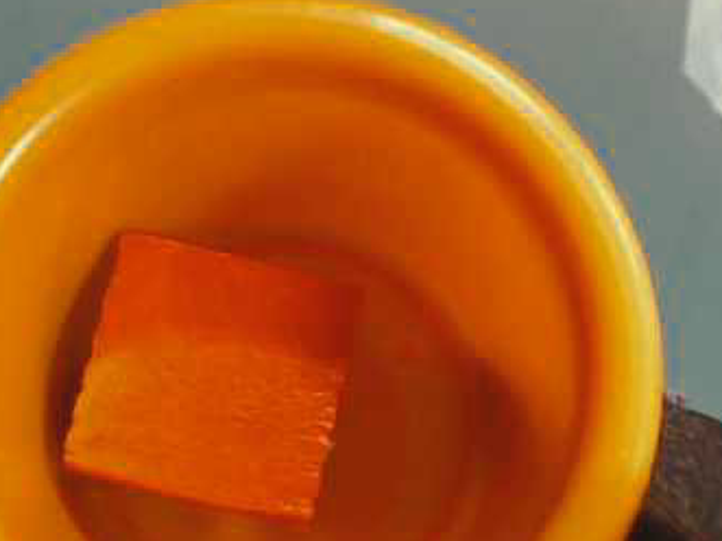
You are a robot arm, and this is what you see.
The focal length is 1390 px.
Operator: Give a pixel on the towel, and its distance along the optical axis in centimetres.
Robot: This photo doesn't show any towel.
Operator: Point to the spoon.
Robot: I don't see a spoon.
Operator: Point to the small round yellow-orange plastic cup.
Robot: (271,371)
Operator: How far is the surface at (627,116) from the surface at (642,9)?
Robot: roughly 1.9cm
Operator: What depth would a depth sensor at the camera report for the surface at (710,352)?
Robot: Close to 23.9cm.
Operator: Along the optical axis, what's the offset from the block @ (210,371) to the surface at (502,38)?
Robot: The surface at (502,38) is farther by 12.1cm.
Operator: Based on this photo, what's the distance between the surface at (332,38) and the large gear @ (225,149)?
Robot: I don't see a large gear.
